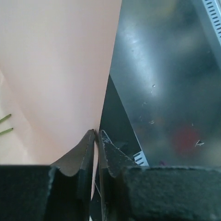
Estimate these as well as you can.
Of pixel (215, 35) and pixel (110, 132), the one nearer the lens is pixel (110, 132).
The camera is separated from pixel (197, 53) by 50.0 cm.
Comparing how far pixel (114, 100) and pixel (102, 141) are from the camera, the farther is pixel (114, 100).
